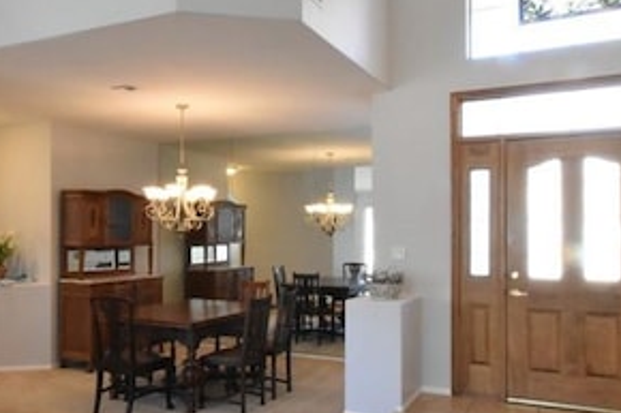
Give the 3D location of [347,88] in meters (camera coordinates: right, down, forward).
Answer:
(0.28, -0.97, 5.20)

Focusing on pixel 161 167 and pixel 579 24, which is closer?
pixel 579 24

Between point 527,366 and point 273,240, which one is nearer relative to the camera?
point 527,366

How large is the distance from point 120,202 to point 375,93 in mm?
3517

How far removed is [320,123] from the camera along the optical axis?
6.92m

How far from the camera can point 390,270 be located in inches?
202

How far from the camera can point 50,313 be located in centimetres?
642

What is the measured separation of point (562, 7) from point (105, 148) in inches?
198

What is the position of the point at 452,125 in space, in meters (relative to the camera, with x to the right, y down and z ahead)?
(1.08, -0.63, 5.07)

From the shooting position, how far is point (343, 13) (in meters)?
4.21

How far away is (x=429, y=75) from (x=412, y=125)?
1.35 ft

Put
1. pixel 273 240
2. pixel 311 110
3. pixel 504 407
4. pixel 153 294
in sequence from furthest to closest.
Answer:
1. pixel 273 240
2. pixel 153 294
3. pixel 311 110
4. pixel 504 407

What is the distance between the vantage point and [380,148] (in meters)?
5.28

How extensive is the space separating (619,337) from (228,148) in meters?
5.79

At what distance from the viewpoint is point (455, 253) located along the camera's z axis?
4995 millimetres

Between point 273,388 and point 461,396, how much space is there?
1663 millimetres

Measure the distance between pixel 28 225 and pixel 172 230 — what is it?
7.03 ft

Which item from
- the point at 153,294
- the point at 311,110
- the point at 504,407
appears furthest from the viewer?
the point at 153,294

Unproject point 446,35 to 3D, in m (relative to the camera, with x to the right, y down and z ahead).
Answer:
(1.04, -1.36, 5.13)

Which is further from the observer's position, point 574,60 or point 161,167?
point 161,167

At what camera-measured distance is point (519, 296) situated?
4.87 meters

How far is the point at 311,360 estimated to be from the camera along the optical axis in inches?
282

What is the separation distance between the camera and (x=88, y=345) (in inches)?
250
